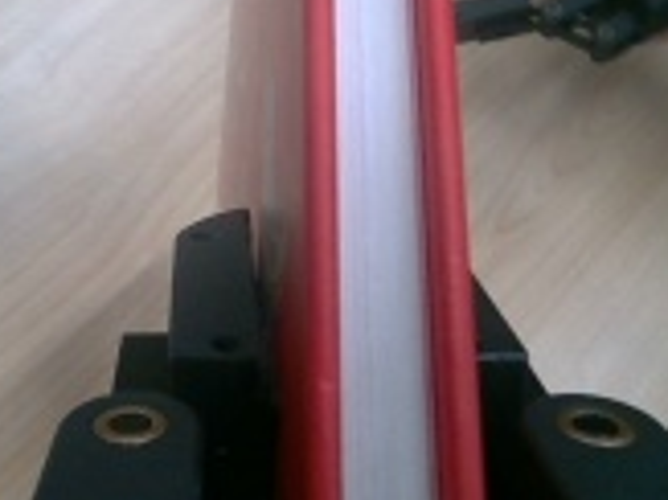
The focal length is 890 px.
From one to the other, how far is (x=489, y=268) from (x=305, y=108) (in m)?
0.351

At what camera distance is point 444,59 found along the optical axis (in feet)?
0.252

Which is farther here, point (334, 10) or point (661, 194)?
point (661, 194)

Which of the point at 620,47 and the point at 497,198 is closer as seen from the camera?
the point at 620,47

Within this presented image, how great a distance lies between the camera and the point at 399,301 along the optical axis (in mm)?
69

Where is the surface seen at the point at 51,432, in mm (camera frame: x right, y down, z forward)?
(-104, 67, 315)

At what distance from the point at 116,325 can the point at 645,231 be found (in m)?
0.271

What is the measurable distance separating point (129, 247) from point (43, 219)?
35 millimetres

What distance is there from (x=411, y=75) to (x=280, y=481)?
37 mm

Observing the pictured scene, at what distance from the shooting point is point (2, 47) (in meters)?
0.334

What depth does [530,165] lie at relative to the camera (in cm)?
43.9

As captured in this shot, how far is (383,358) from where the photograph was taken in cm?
6.8

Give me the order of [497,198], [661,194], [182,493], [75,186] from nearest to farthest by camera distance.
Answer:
[182,493], [75,186], [497,198], [661,194]

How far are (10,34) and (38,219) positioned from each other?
0.074 m

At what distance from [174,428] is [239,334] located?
0.015 meters

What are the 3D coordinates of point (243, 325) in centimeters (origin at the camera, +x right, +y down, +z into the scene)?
(-0.9, 0.8, 8.8)

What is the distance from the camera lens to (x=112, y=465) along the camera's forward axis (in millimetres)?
68

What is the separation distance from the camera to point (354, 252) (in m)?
0.070

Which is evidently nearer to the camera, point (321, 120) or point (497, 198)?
point (321, 120)

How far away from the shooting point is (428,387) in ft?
0.223

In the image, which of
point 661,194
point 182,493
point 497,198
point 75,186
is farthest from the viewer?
point 661,194

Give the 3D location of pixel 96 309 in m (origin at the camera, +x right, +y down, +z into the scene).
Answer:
(-0.091, 0.023, 0.331)

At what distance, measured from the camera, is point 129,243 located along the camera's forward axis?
1.122 feet
